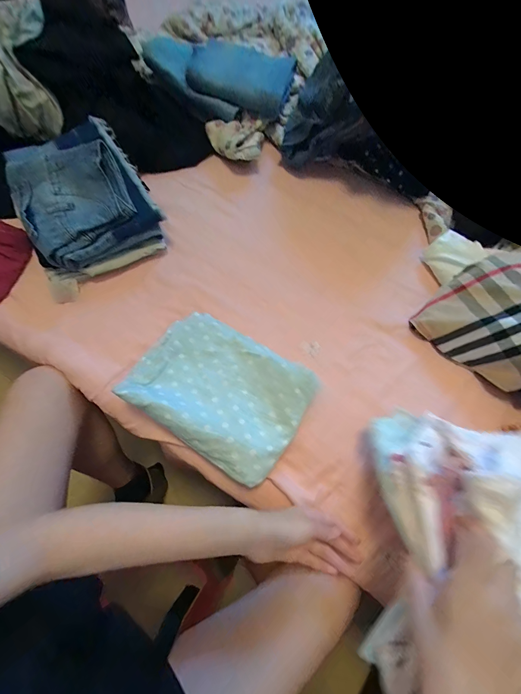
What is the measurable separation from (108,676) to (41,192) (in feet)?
2.38

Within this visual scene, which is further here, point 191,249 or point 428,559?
point 191,249

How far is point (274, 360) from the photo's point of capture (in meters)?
0.42

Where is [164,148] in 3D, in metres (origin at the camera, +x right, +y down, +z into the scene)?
(-0.224, -0.467, 0.628)

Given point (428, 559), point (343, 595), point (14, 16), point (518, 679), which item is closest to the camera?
point (518, 679)

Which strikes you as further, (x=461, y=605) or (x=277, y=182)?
(x=277, y=182)

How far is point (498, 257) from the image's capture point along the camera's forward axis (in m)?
0.47

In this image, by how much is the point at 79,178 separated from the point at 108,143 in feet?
0.30

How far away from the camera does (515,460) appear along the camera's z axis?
30.5cm

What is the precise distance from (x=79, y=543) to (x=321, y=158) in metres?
0.79

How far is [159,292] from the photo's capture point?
20.65 inches

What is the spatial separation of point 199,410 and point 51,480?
0.26 meters

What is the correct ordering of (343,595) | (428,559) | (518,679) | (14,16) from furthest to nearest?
1. (14,16)
2. (343,595)
3. (428,559)
4. (518,679)

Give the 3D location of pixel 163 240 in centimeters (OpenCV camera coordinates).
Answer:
(-19.0, -21.0, 52.6)

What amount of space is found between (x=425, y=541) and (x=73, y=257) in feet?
2.07

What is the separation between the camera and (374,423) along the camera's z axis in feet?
1.25

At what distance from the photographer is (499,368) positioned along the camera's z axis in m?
0.44

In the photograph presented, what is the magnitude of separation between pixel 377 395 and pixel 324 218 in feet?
1.30

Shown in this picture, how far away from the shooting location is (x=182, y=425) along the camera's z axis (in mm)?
367

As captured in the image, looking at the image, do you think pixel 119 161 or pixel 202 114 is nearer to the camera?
pixel 119 161

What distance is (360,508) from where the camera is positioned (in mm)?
392

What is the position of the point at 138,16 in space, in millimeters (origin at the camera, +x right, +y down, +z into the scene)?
(-352, -953, 772)

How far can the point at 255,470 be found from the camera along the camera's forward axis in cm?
36.2
